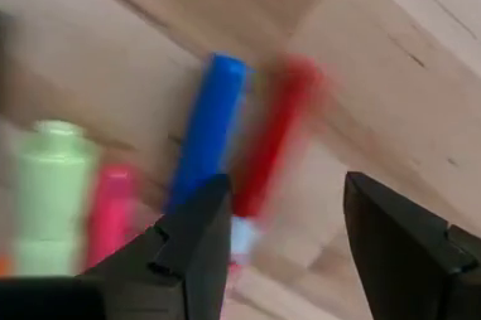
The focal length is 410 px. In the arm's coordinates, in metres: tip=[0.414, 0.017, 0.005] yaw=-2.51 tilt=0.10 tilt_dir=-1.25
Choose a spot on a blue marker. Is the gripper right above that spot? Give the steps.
Blue marker: at (211, 125)
Going straight down, the gripper lands at: (285, 169)
Gap right in the image ≈ -0.020 m
Gap up in the image ≈ 0.016 m
Image right, in the arm's axes = (cos(yaw), sin(yaw)) = (cos(-2.51), sin(-2.51)) = (-0.807, -0.590)
Image up, in the arm's axes = (-sin(yaw), cos(yaw)) = (0.590, -0.807)
Move = gap right × image right + gap up × image up = -0.020 × (-0.807, -0.590) + 0.016 × (0.590, -0.807) = (0.026, -0.001) m
Goal = tip + move = (0.414, 0.017) + (0.026, -0.001) = (0.440, 0.016) m
Length of the move = √(0.026² + (-0.001)²) = 0.026 m
Lined up (within 0.02 m)? 0.026 ≥ 0.02, so no
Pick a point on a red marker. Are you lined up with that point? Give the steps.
Red marker: at (112, 202)
Going straight down, the gripper lands at: (285, 169)
Gap right in the image ≈ -0.049 m
Gap up in the image ≈ -0.008 m
Image right, in the arm's axes = (cos(yaw), sin(yaw)) = (cos(-2.51), sin(-2.51)) = (-0.807, -0.590)
Image up, in the arm's axes = (-sin(yaw), cos(yaw)) = (0.590, -0.807)
Move = gap right × image right + gap up × image up = -0.049 × (-0.807, -0.590) + (-0.008) × (0.590, -0.807) = (0.035, 0.035) m
Goal = tip + move = (0.414, 0.017) + (0.035, 0.035) = (0.449, 0.052) m
Length of the move = √(0.035² + 0.035²) = 0.049 m
Lined up (within 0.02 m)? 0.049 ≥ 0.02, so no
